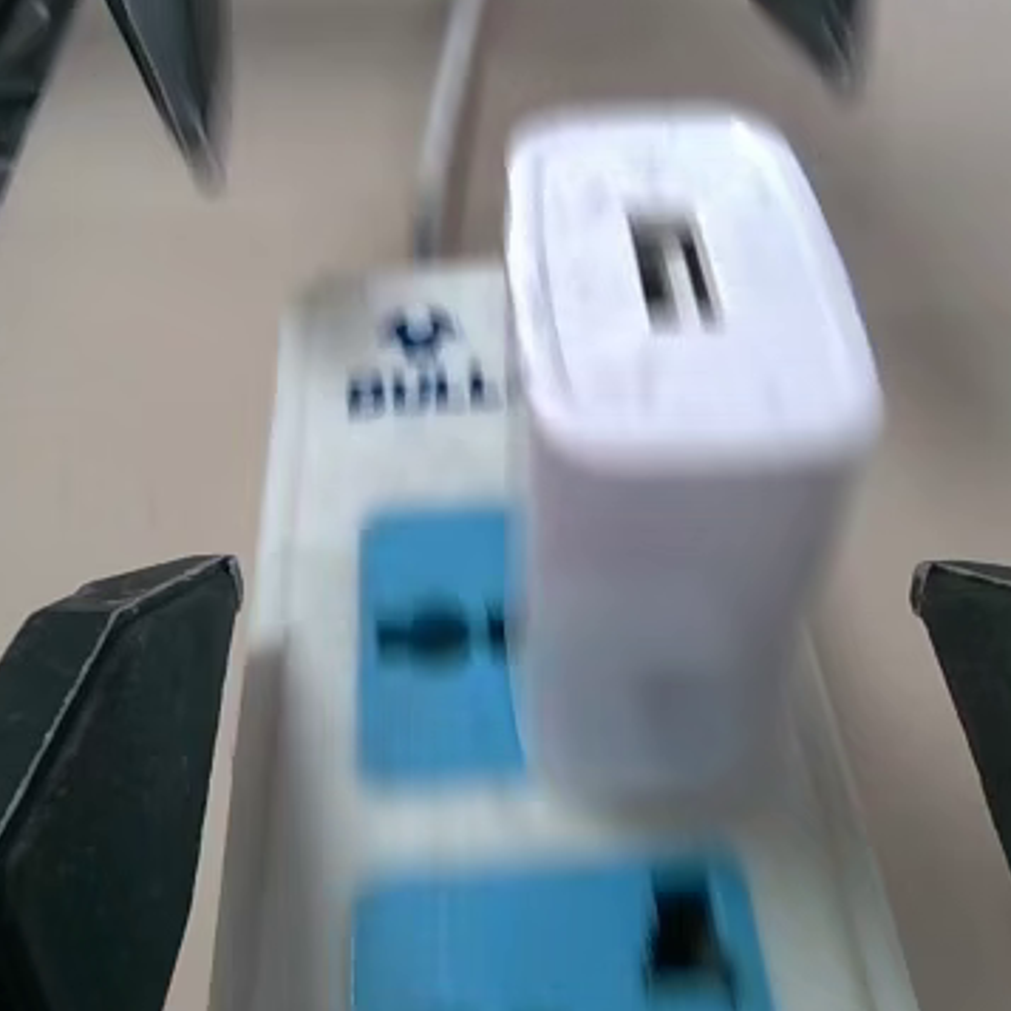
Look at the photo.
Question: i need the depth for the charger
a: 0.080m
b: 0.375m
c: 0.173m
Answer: a: 0.080m

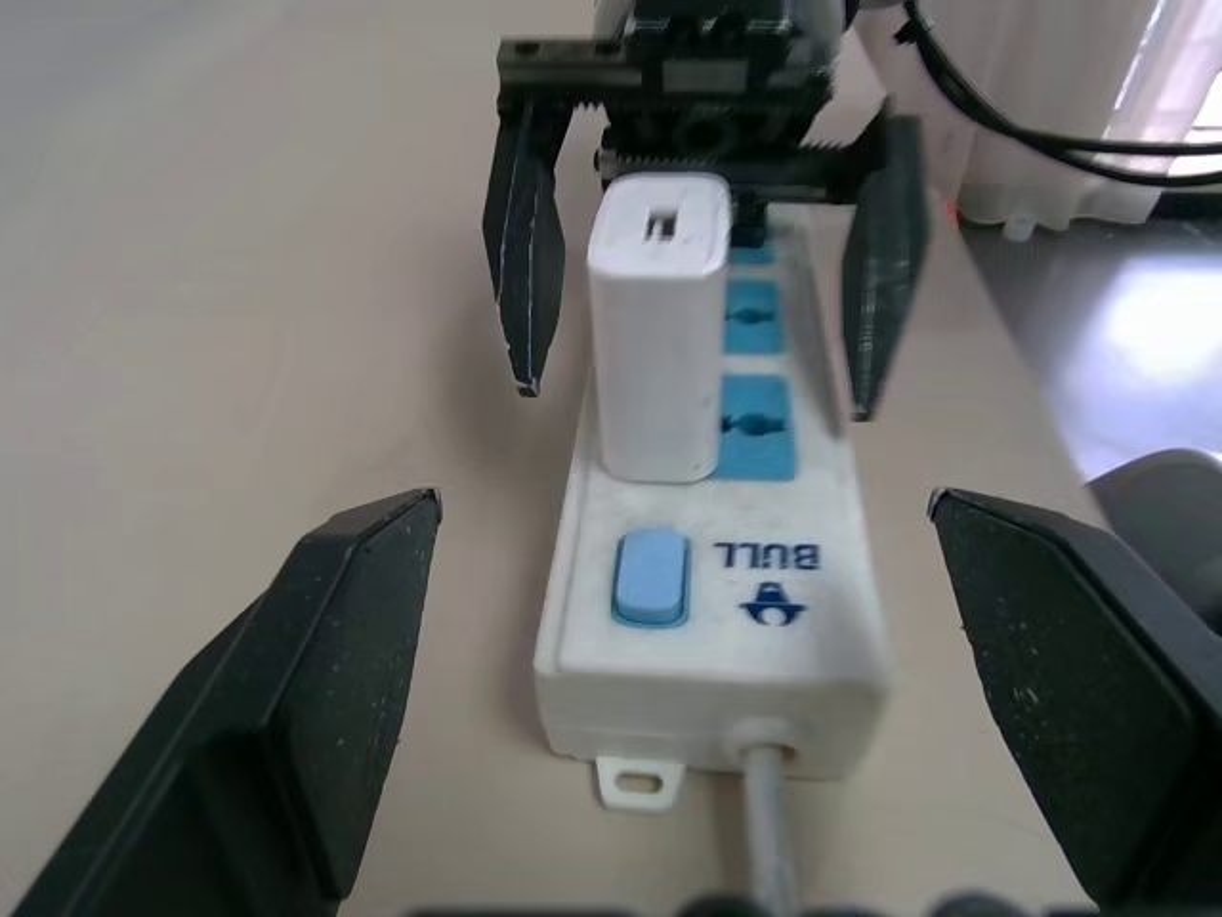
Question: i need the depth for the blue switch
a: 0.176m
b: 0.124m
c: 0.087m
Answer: b: 0.124m

